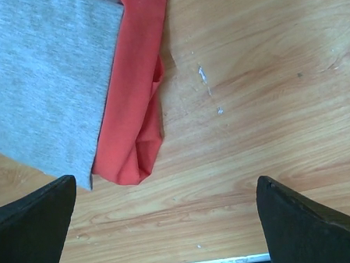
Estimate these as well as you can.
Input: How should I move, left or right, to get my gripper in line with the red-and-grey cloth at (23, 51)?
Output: Left.
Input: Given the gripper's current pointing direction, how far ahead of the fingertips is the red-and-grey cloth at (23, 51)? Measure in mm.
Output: 130 mm along the approach axis.
